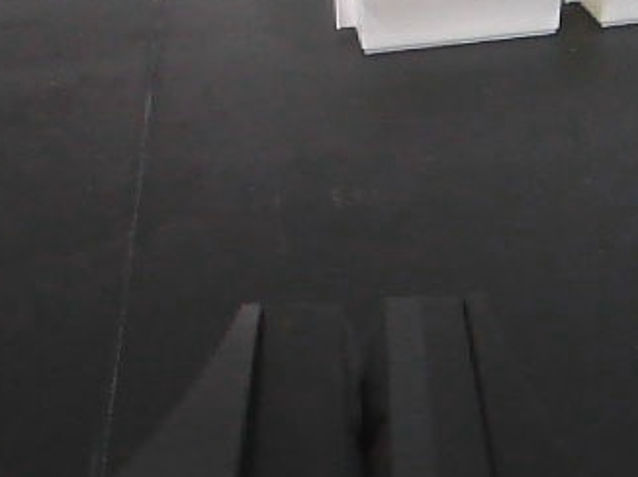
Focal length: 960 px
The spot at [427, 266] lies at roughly 423 mm from the camera.
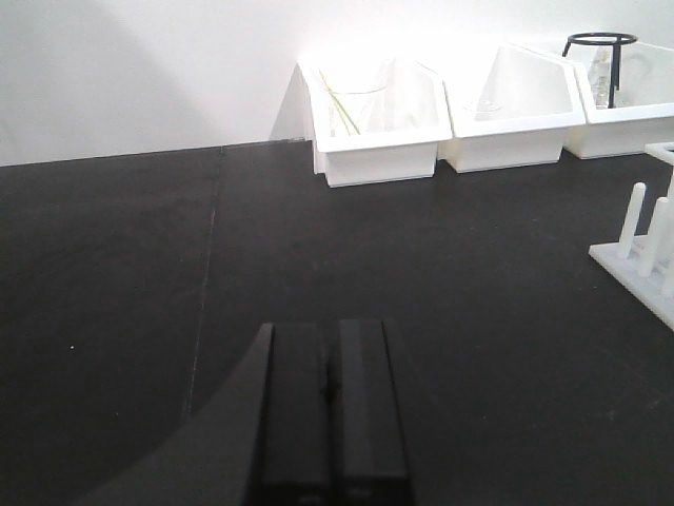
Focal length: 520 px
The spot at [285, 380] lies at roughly 93 mm from the camera.
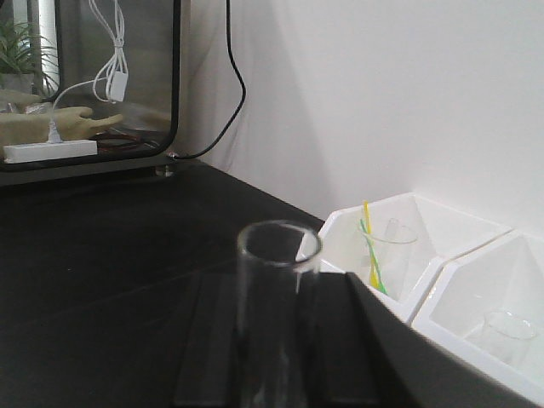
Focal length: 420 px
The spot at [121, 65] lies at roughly 888 mm from the camera.
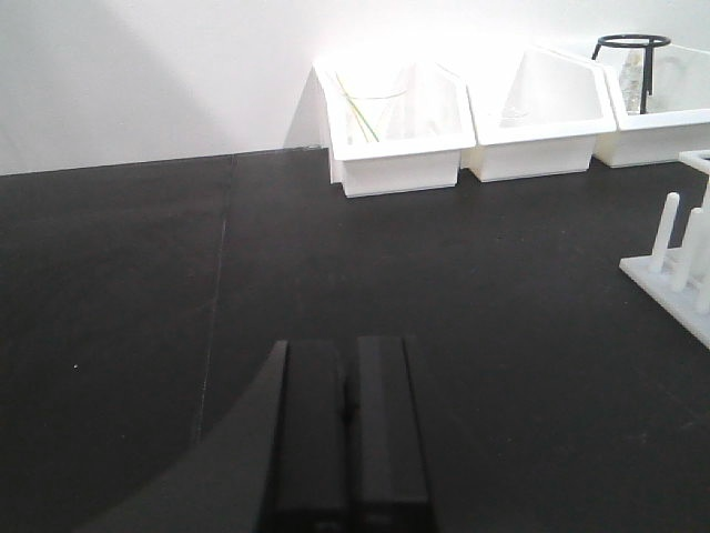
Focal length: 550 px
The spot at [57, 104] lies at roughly 745 mm from the camera.
